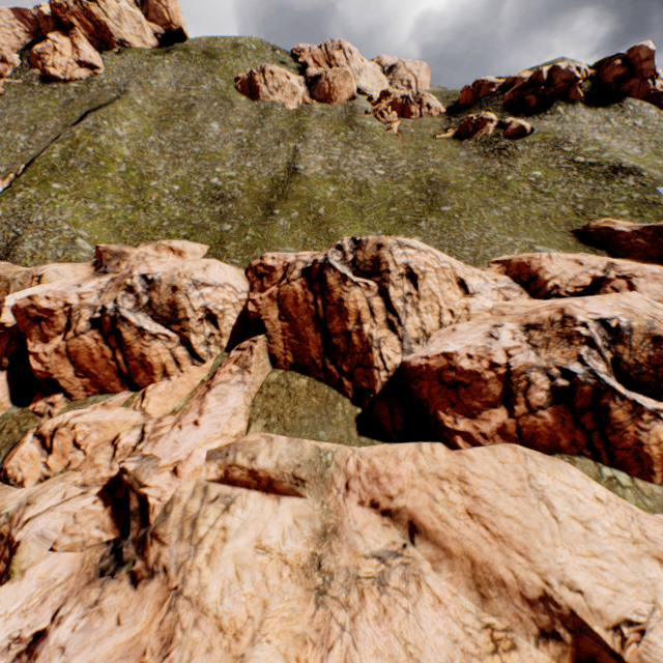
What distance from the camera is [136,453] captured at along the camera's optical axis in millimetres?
19406

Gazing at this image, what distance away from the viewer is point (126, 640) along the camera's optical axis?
12328mm

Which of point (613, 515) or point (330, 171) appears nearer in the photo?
point (613, 515)

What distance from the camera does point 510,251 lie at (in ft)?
107

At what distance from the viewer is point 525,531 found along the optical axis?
13.9 metres

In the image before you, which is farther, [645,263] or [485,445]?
[645,263]

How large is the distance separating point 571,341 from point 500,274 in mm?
12486

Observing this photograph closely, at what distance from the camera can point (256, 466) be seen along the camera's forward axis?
17375 millimetres

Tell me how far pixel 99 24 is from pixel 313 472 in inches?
4020

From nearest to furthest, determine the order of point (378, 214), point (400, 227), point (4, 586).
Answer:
point (4, 586), point (400, 227), point (378, 214)

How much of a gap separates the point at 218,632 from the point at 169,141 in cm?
6566

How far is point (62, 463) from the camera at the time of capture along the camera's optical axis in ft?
68.7

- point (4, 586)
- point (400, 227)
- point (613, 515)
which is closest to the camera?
point (613, 515)

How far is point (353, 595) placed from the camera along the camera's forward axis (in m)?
12.7

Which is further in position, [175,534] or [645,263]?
[645,263]

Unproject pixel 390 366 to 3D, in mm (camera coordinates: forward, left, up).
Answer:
(22109, -3904, -2315)

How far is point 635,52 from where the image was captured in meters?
49.6

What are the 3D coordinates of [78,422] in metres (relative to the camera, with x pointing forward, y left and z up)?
(21.88, 16.71, -5.98)

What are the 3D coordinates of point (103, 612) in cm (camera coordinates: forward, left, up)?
(1362, 939, -1156)

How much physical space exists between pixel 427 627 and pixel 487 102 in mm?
73504

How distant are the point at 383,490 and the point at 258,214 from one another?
1442 inches

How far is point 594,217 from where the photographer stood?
116 ft

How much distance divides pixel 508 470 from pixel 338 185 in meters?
41.2
